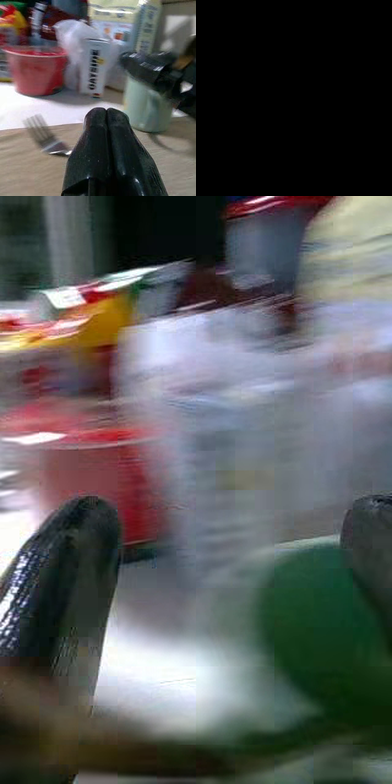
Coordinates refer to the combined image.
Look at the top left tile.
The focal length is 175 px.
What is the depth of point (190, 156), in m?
0.225
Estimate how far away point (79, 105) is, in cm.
33.1
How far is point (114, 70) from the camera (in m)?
0.384
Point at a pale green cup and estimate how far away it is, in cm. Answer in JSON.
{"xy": [145, 108], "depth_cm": 23.8}
